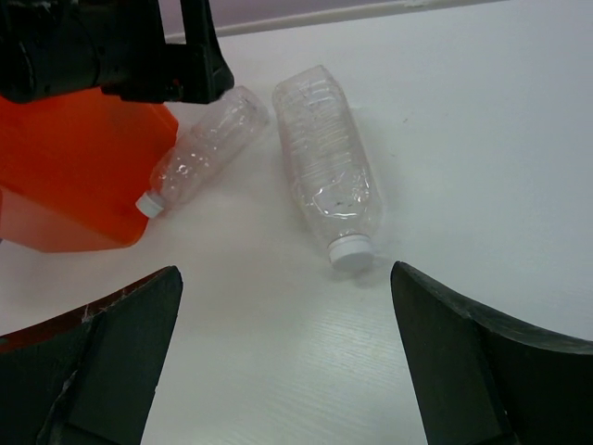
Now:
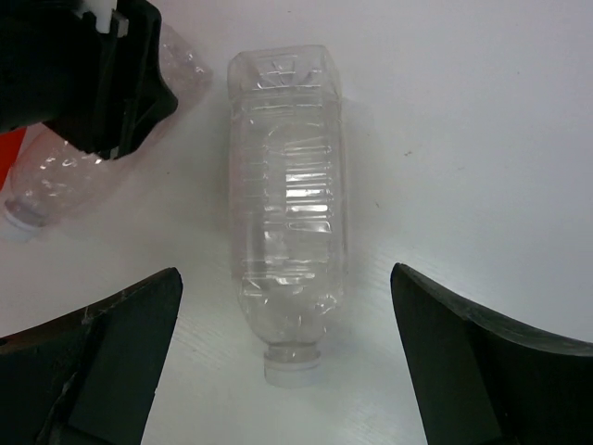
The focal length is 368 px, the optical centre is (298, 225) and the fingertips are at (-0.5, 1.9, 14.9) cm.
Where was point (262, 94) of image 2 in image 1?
[293, 99]
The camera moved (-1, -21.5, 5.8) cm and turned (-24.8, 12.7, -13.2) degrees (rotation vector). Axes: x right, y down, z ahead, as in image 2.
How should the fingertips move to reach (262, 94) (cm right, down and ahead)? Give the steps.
In image 1: (293, 99)
Lens distortion: small
Without the rotation = (293, 99) rotated by (24.8, -12.7, 13.2) degrees = (257, -140)
Parallax in y = -140 - 94 = -234 px
Pixels from centre = -140 - 225 = -365 px
Depth = (focal length * move down - pixels from centre * move ahead) / parallax = (368 * (-21.5) - (-365) * 5.8) / (-234) = (-7912 - (-2117)) / (-234) = -5795 / (-234) = 24.8 cm
Right of the camera = (x - centre x) * depth / focal length = (262 - 298) * 24.8 / 368 = -2.4 cm
Down from the camera = (y - centre y) * depth / focal length = (94 - 225) * 24.8 / 368 = -8.8 cm
From the fingertips = (right, down, depth) - fingertips = (-2.4, -8.8, 24.8) - (-0.5, 1.9, 14.9) = (-1.9, -10.7, 9.9) cm
Between the fingers? no
